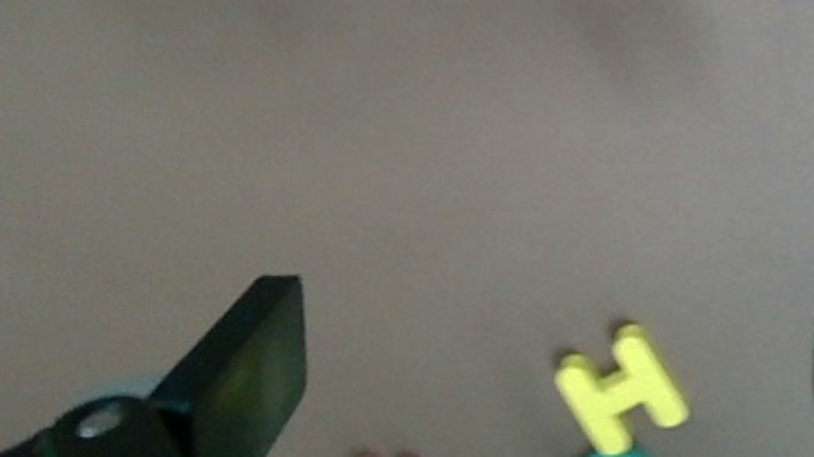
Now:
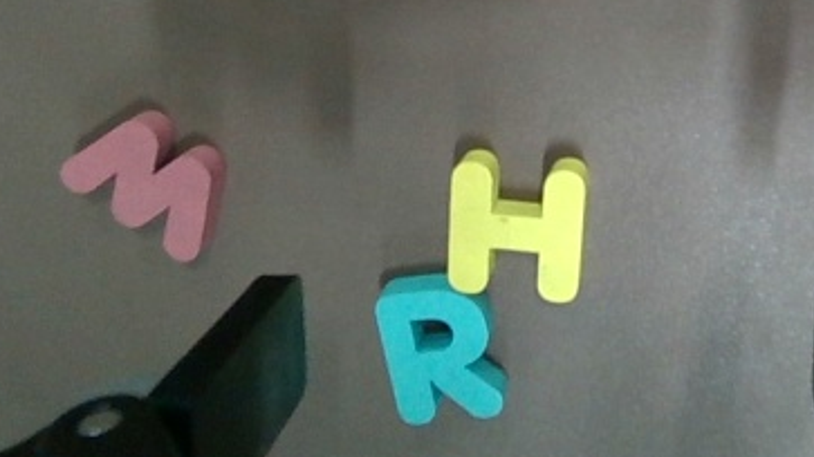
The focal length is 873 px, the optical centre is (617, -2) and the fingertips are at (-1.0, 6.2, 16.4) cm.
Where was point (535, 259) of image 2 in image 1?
[643, 406]
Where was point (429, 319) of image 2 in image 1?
out of view
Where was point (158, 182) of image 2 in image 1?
out of view
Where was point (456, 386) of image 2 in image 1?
out of view
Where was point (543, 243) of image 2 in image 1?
[640, 392]
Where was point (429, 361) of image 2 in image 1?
out of view
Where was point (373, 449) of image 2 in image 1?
out of view
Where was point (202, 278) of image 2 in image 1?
out of view
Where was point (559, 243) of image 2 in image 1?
[650, 386]
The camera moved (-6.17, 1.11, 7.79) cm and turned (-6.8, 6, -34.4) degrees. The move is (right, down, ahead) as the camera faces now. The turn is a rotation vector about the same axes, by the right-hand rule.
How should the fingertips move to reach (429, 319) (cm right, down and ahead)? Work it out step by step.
In image 1: out of view, so can't triangulate
Depth by eye ≈ 19.7 cm
Right of the camera = (x - centre x) * depth / focal length = (429 - 617) * 19.7 / 873 = -4.2 cm
Down from the camera = (y - centre y) * depth / focal length = (319 - (-2)) * 19.7 / 873 = 7.2 cm
From the fingertips = (right, down, depth) - fingertips = (-4.2, 7.2, 19.7) - (-1.0, 6.2, 16.4) = (-3.2, 1.0, 3.3) cm
Between the fingers? no
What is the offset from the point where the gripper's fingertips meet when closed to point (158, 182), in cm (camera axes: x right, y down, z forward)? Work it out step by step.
In image 1: out of view, so can't triangulate
Depth by eye ≈ 19.4 cm
Right of the camera = (x - centre x) * depth / focal length = (158 - 617) * 19.4 / 873 = -10.2 cm
Down from the camera = (y - centre y) * depth / focal length = (182 - (-2)) * 19.4 / 873 = 4.1 cm
From the fingertips = (right, down, depth) - fingertips = (-10.2, 4.1, 19.4) - (-1.0, 6.2, 16.4) = (-9.2, -2.1, 3.0) cm
Between the fingers? no
